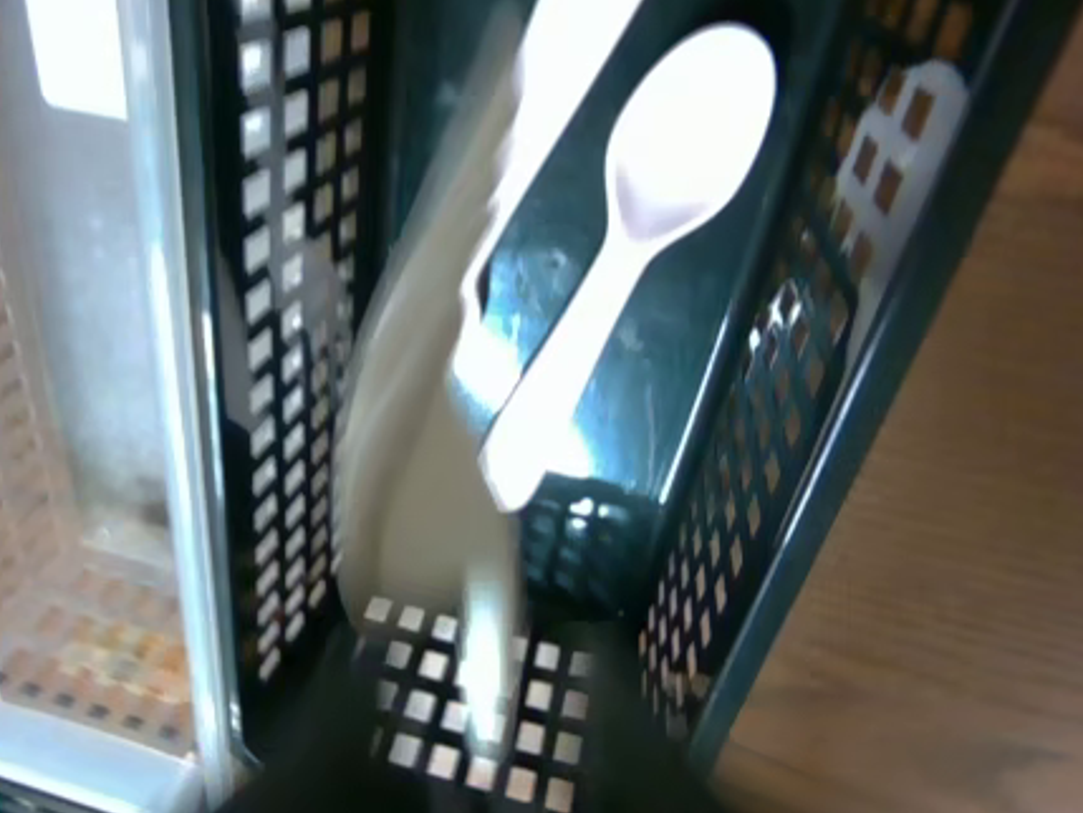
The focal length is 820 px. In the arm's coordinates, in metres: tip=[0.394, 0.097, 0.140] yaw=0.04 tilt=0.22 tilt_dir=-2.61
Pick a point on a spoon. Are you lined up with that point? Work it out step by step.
Spoon: at (692, 124)
Going straight down, the gripper lands at: (589, 238)
Gap right in the picture ≈ 0.023 m
Gap up in the picture ≈ 0.034 m
Picture right, in the arm's axes = (cos(yaw), sin(yaw)) = (cos(0.04), sin(0.04)) = (0.999, 0.040)
Picture up, in the arm's axes = (-sin(yaw), cos(yaw)) = (-0.040, 0.999)
Move = gap right · picture right + gap up · picture up = 0.023 · (0.999, 0.040) + 0.034 · (-0.040, 0.999) = (0.022, 0.035) m
Target = tip + move = (0.394, 0.097) + (0.022, 0.035) = (0.416, 0.132) m
Length of the move = √(0.022² + 0.035²) = 0.041 m
Lined up (within 0.02 m)? 0.041 ≥ 0.02, so no
